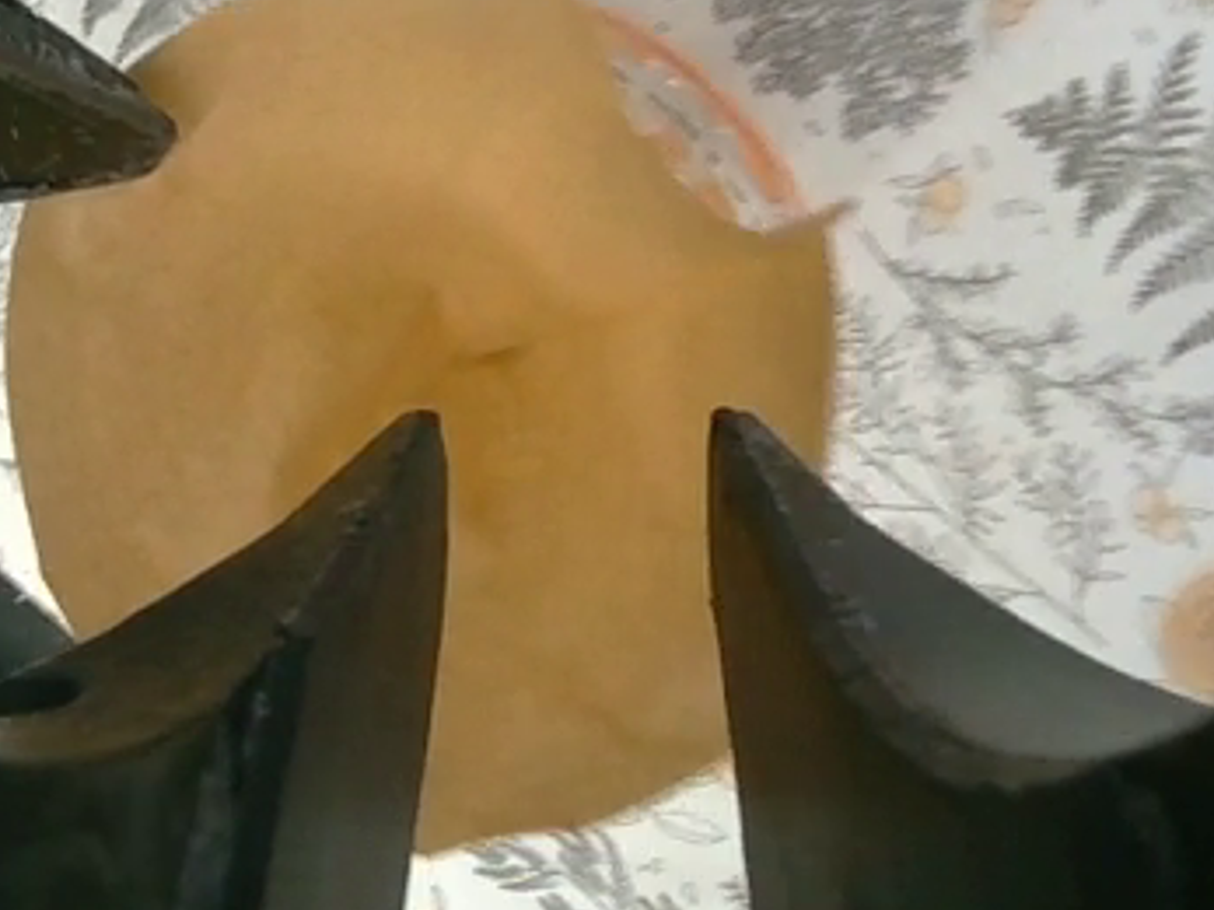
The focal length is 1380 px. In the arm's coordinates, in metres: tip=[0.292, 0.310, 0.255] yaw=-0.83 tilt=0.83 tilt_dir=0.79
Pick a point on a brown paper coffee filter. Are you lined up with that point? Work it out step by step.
Brown paper coffee filter: pixel (411, 208)
Where the gripper would land if it went straight down: (631, 302)
Error right in the image ~ -0.027 m
Error up in the image ~ 0.026 m
Image right, in the arm's axes = (cos(yaw), sin(yaw)) = (cos(-0.83), sin(-0.83)) = (0.675, -0.738)
Image up, in the arm's axes = (-sin(yaw), cos(yaw)) = (0.738, 0.675)
Move = error right * image right + error up * image up = -0.027 * (0.675, -0.738) + 0.026 * (0.738, 0.675) = (0.001, 0.037) m
Goal = tip + move = (0.292, 0.310) + (0.001, 0.037) = (0.293, 0.347) m
Length of the move = sqrt(0.001**2 + 0.037**2) = 0.037 m
Lined up (within 0.02 m)? 0.037 >= 0.02, so no
